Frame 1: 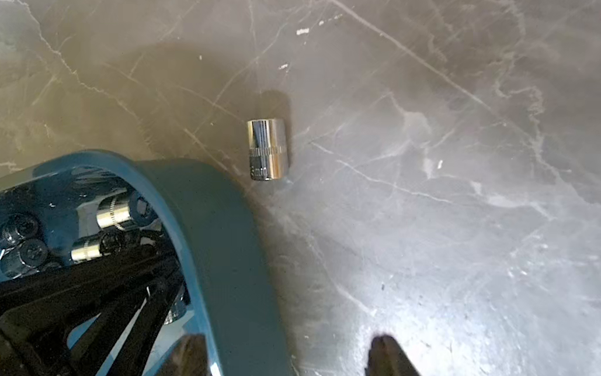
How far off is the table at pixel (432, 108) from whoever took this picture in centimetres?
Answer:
16.1 centimeters
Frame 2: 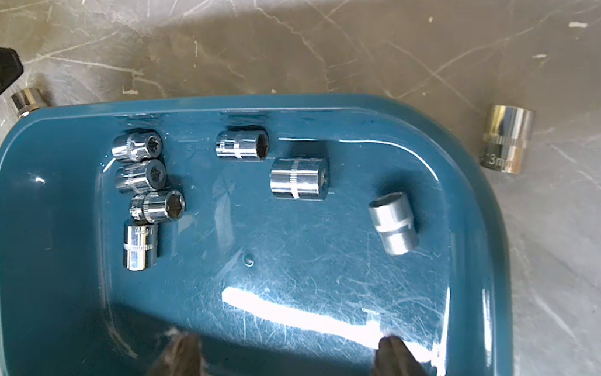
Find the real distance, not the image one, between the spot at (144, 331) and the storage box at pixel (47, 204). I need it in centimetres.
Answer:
9.7 centimeters
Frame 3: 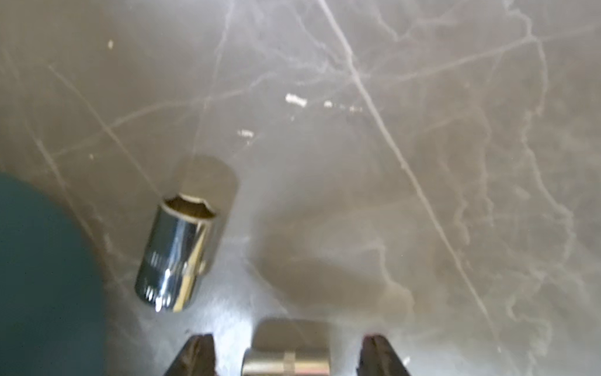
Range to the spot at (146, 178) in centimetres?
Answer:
12.0 centimeters
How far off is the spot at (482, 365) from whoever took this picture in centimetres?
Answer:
12.9 centimeters
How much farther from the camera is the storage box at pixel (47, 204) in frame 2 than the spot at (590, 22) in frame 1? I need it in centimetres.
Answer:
8.8 centimeters
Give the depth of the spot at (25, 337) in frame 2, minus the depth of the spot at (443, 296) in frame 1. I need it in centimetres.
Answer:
4.6 centimeters
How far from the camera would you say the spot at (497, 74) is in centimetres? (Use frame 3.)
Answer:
11.3 centimeters
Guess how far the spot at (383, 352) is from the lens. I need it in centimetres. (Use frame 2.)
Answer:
9.5 centimeters
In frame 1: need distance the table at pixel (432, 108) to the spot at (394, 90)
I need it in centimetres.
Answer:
1.6 centimeters
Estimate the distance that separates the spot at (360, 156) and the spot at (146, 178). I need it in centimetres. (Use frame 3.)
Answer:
6.6 centimeters
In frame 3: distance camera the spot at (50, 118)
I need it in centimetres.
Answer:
11.7 centimeters
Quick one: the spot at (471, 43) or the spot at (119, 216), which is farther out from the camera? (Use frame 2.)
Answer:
the spot at (119, 216)
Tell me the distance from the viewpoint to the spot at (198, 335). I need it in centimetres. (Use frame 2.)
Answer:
25.0 centimeters
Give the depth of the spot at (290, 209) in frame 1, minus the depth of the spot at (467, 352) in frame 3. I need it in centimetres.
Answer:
6.4 centimeters
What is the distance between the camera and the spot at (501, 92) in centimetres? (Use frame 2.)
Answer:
17.9 centimeters
